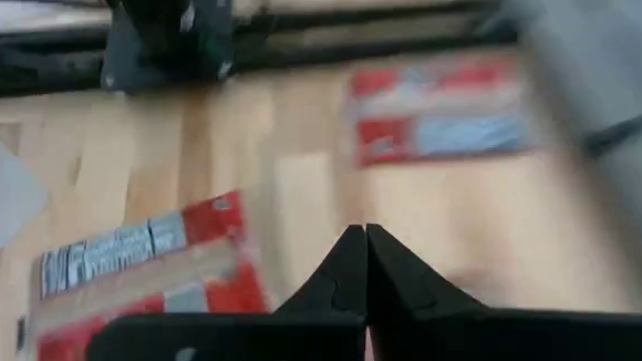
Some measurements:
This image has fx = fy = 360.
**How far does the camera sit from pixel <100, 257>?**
Maybe 0.287 m.

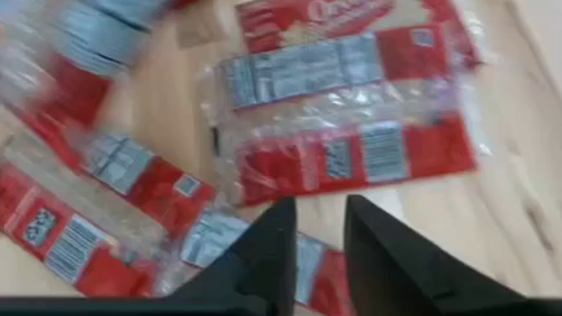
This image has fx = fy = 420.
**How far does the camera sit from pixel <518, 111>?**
Maybe 0.298 m.

